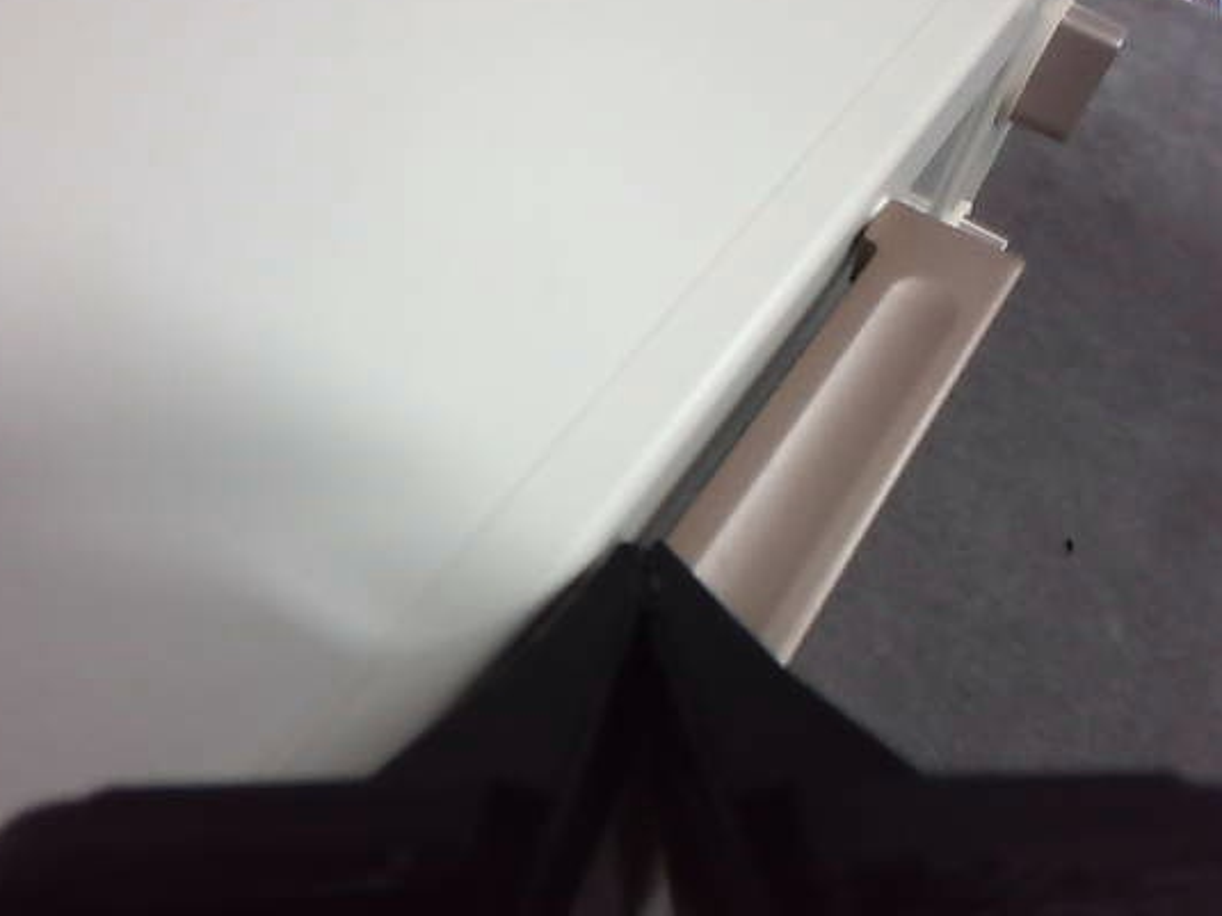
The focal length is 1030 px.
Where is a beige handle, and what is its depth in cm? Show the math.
Location: (777, 521)
Endpoints: (781, 382), (906, 462)
Apparent size = √((906 - 781)² + (462 - 382)²) = 148 px
Actual size ≈ 2.2 cm
Distance from the camera = focal length · actual size / apparent size = 1030 · 2.2 / 148 = 15.3 cm
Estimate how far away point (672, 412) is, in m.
0.14
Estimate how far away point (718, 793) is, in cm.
7.7
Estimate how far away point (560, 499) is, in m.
0.13
